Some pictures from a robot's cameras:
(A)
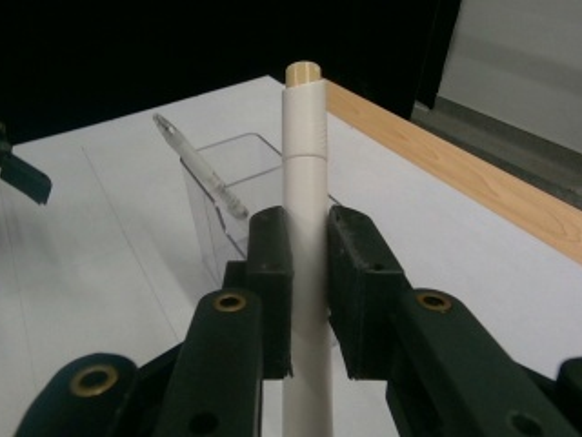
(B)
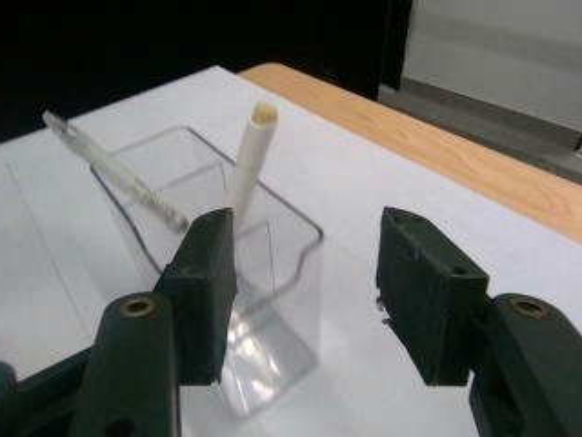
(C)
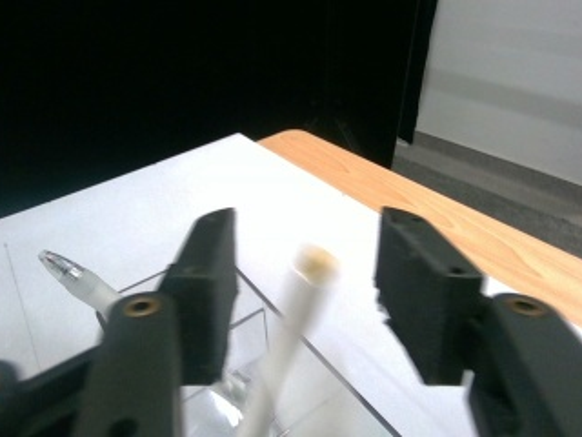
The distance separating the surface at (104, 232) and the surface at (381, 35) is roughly 102.7 centimeters.
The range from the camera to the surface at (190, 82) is 86.5 centimeters.
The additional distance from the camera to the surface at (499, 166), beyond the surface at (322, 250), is 123.8 centimeters.
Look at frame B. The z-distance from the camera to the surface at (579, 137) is 139.2 centimeters.
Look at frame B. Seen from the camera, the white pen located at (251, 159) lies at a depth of 17.6 centimeters.
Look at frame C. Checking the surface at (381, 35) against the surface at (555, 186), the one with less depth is the surface at (381, 35).
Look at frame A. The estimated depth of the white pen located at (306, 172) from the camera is 9.3 centimeters.
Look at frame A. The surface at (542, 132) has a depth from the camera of 153.0 centimeters.
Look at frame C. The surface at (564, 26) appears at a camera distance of 123.7 centimeters.
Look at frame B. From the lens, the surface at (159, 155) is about 23.1 centimeters away.
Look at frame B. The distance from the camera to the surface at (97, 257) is 29.7 centimeters.
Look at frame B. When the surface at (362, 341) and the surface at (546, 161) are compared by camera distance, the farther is the surface at (546, 161).
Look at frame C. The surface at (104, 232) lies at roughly 36.8 centimeters from the camera.
